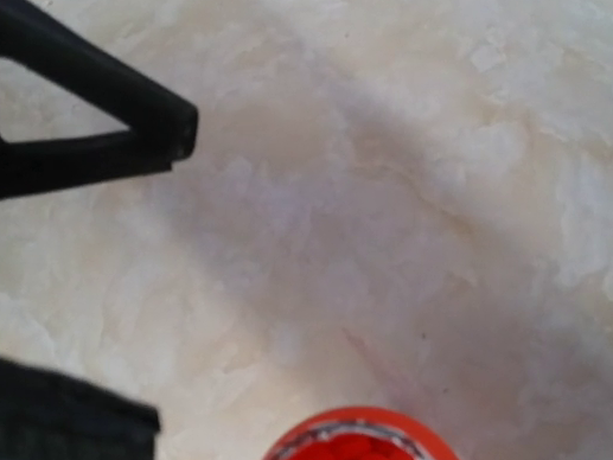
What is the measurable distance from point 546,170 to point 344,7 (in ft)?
0.453

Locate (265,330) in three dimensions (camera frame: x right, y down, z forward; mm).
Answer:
(-17, 40, 239)

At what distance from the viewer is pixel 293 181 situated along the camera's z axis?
26.6 cm

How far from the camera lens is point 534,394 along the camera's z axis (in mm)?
208

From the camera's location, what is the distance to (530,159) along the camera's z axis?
0.820 feet

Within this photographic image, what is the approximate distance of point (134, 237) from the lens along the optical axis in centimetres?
27.0

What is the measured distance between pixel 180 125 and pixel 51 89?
0.212 meters

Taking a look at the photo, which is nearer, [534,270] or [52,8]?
[534,270]

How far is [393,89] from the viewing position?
27.9 cm

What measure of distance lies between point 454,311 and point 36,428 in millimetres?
186

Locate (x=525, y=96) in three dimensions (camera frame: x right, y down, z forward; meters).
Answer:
(0.100, -0.061, 0.264)

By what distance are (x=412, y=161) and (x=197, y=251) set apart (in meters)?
0.101

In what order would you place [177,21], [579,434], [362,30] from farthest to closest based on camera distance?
[177,21]
[362,30]
[579,434]

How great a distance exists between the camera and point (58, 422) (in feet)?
0.212

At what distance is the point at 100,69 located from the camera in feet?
0.464

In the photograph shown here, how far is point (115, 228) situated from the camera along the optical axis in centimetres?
27.4

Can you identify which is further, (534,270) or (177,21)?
(177,21)

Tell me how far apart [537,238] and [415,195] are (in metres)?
0.054

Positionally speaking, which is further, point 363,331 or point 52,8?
point 52,8

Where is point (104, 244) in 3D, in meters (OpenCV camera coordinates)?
(-0.093, 0.007, 0.271)

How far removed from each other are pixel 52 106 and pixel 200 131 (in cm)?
9.6

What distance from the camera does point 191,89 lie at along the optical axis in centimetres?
30.2

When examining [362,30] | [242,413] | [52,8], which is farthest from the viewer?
[52,8]
